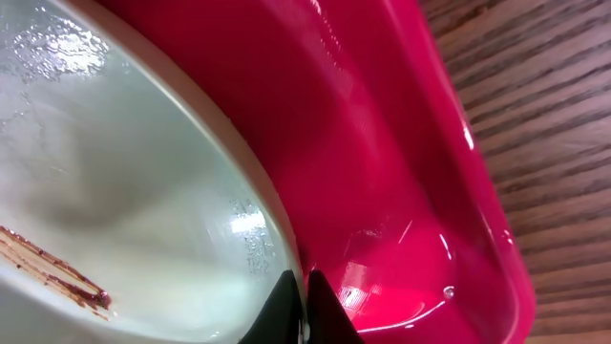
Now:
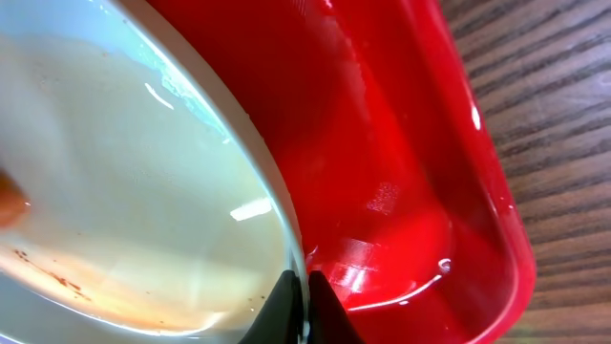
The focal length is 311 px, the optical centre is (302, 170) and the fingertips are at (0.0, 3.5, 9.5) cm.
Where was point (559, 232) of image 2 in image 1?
[558, 263]
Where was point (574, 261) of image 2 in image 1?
[572, 290]
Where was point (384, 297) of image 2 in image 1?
[390, 320]
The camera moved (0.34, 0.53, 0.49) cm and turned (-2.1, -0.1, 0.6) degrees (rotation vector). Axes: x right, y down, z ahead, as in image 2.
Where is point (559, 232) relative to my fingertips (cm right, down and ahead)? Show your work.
Match in image 1: (558, 263)
Lens distortion: small
With the camera's turn undone = (558, 263) rotated by (2.1, 0.1, -0.6) degrees = (557, 248)
Shift in y = 248 − 232 = 16 px
Pixels from centre = 248 − 170 = 78 px
Depth = (focal length × move down − pixels from centre × move ahead) / shift = (311 × 0.53 − 78 × 0.49) / 16 = (164.83 − 38.22) / 16 = 126.61 / 16 = 7.9 cm
Right of the camera = (x − centre x) × depth / focal length = (559 − 302) × 7.9 / 311 = 6.5 cm
Down from the camera = (y − centre y) × depth / focal length = (232 − 170) × 7.9 / 311 = 1.6 cm
From the fingertips = (right, down, depth) − fingertips = (6.5, 1.6, 7.9) − (0.0, 3.5, 9.5) = (6.5, -1.9, -1.6) cm
Between the fingers? no
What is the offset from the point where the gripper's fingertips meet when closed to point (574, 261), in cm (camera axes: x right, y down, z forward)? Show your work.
Match in image 1: (572, 290)
Lens distortion: small
With the camera's turn undone = (572, 290) rotated by (2.1, 0.1, -0.6) degrees = (571, 274)
Shift in y = 274 − 261 = 13 px
Pixels from centre = 274 − 170 = 104 px
Depth = (focal length × move down − pixels from centre × move ahead) / shift = (311 × 0.53 − 104 × 0.49) / 13 = (164.83 − 50.96) / 13 = 113.87 / 13 = 8.8 cm
Right of the camera = (x − centre x) × depth / focal length = (574 − 302) × 8.8 / 311 = 7.7 cm
Down from the camera = (y − centre y) × depth / focal length = (261 − 170) × 8.8 / 311 = 2.6 cm
From the fingertips = (right, down, depth) − fingertips = (7.7, 2.6, 8.8) − (0.0, 3.5, 9.5) = (7.7, -0.9, -0.7) cm
Between the fingers? no
